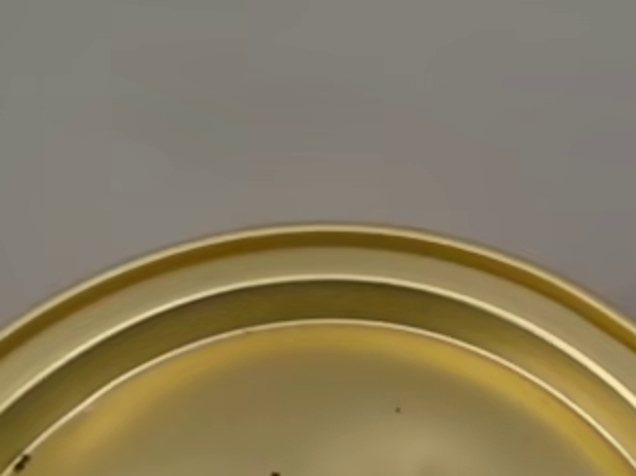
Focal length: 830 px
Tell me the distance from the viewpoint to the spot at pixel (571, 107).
around 25.8 centimeters
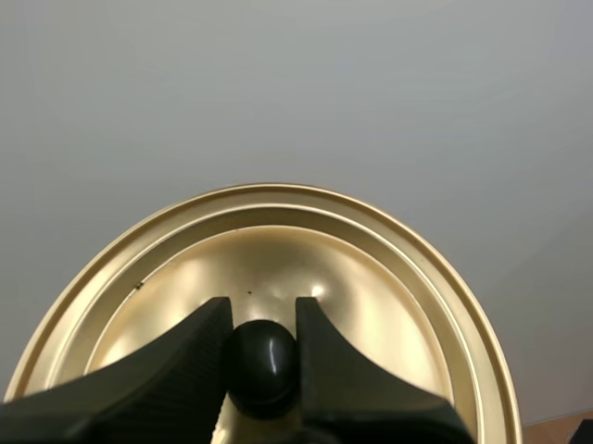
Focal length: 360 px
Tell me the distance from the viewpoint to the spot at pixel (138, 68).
around 32.0 centimeters
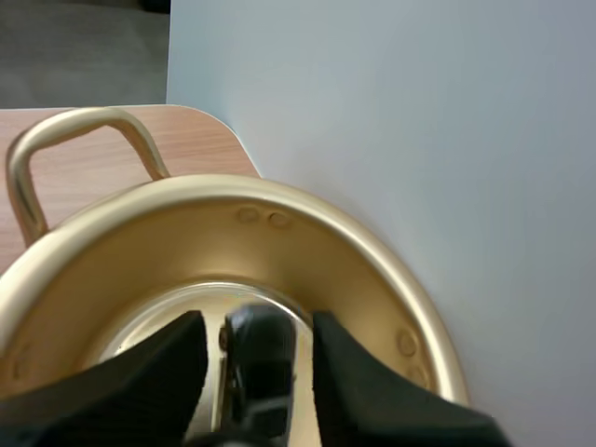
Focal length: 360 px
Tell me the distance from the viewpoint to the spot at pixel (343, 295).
around 18.1 centimeters
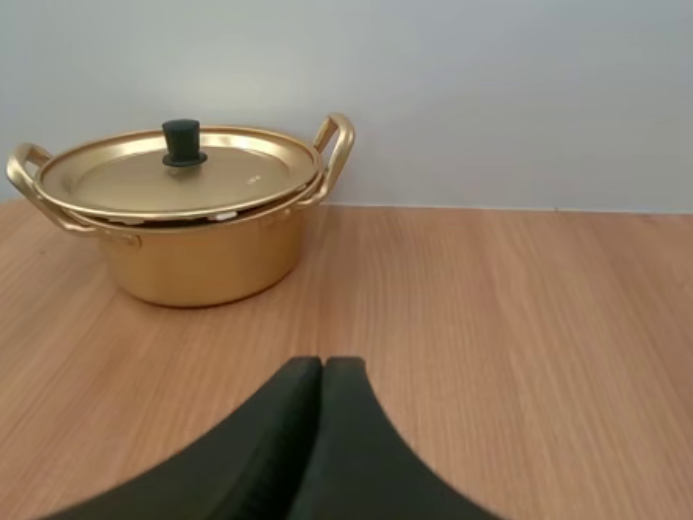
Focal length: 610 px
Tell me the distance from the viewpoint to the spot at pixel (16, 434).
around 30.6 centimeters
